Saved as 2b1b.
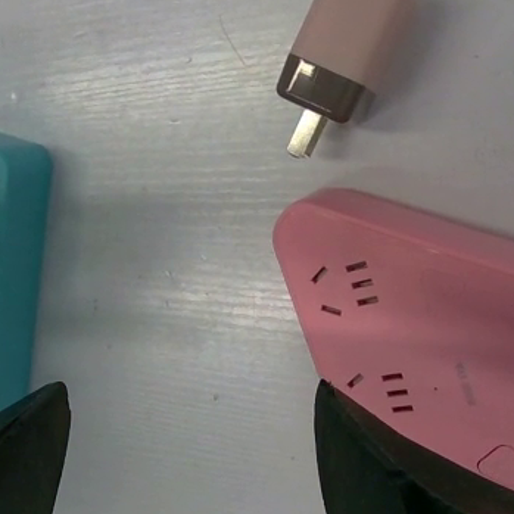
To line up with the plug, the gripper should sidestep right.
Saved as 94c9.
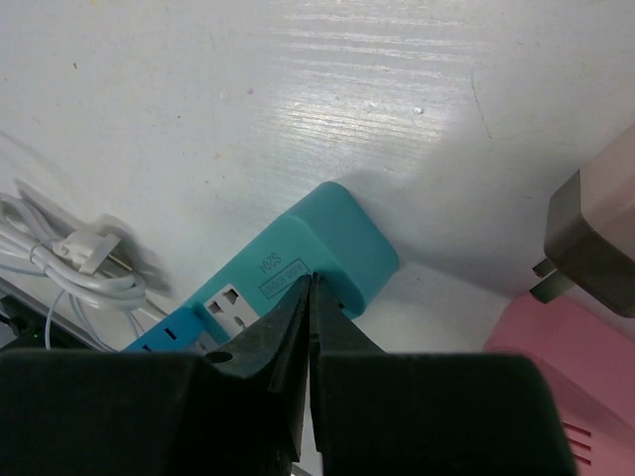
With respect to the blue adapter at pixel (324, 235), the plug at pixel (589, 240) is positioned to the right in the frame.
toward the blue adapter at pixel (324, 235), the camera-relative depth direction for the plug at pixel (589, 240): farther
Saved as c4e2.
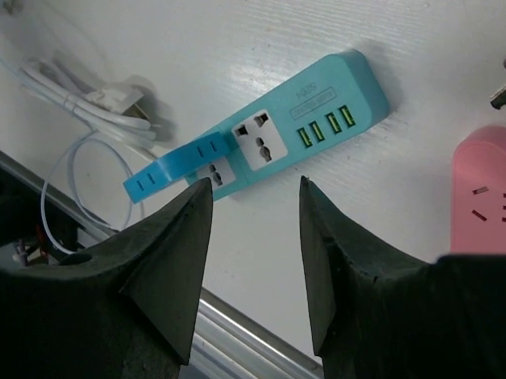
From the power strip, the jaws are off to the left as seen in the photo.
